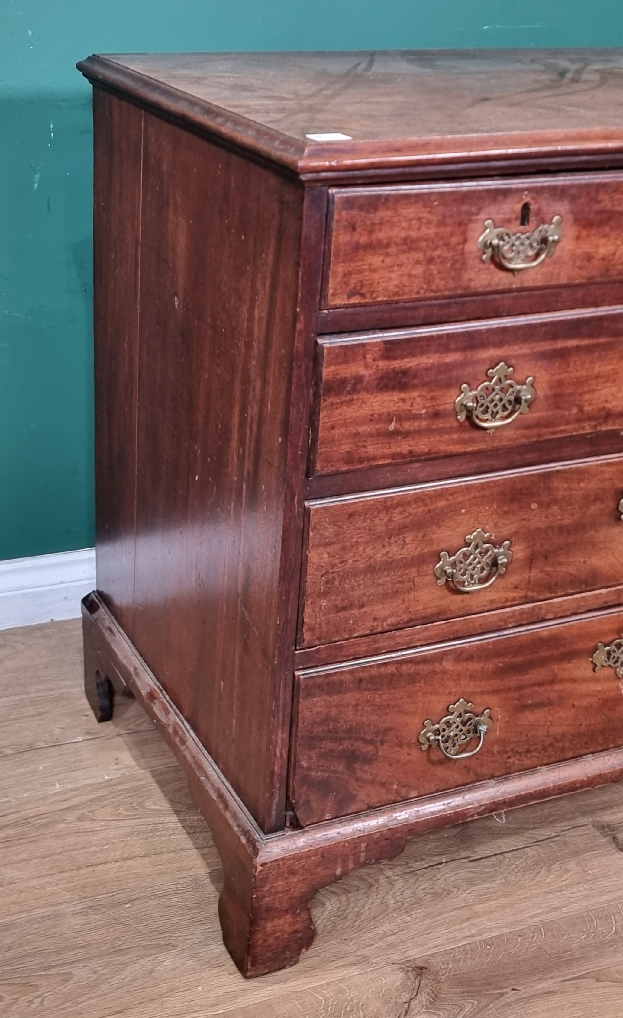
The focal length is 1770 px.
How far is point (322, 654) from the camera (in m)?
1.812
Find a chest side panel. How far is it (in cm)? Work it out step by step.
Location: (215, 439)
Edge pixels: (210, 143), (261, 820)
Span in pixels = √((261 − 210)² + (820 − 143)²) = 679 px
True span ≈ 71.2 cm
Depth = focal length × true span / span in pixels = 1770 × 71.2 / 679 = 185.6 cm
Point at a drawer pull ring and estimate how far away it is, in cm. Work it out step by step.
Location: (519, 244)
Edge pixels: (479, 249), (561, 239)
Span in pixels = √((561 − 479)² + (249 − 239)²) = 83 px
True span ≈ 7.9 cm
Depth = focal length × true span / span in pixels = 1770 × 7.9 / 83 = 168.5 cm
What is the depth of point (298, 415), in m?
1.677
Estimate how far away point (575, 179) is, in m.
1.694
